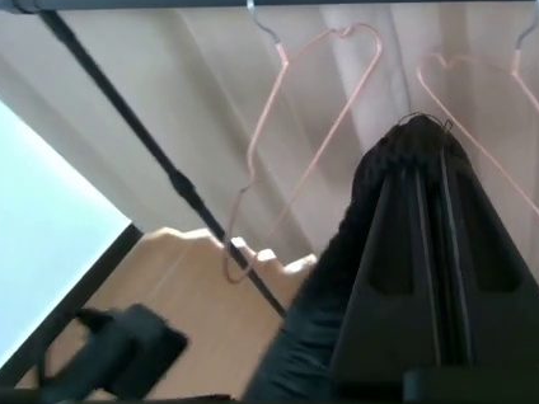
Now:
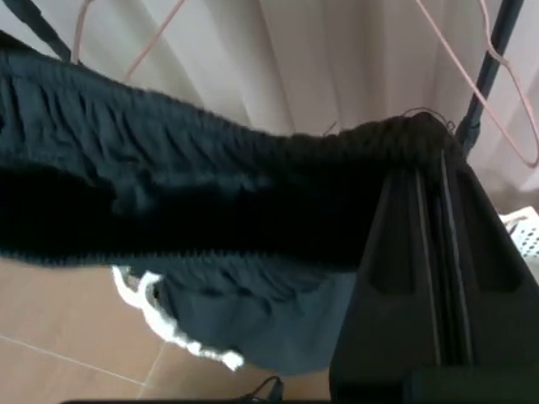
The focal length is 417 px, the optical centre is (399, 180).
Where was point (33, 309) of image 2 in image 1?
out of view
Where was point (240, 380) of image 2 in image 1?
out of view
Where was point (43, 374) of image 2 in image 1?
out of view
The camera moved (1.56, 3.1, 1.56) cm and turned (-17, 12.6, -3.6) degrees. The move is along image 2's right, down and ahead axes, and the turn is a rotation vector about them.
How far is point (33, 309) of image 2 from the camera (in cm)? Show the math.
Match in image 1: out of view, so can't triangulate
Depth ≈ 124.4 cm
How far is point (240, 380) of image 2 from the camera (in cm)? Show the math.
Match in image 1: out of view, so can't triangulate
Depth ≈ 118.6 cm
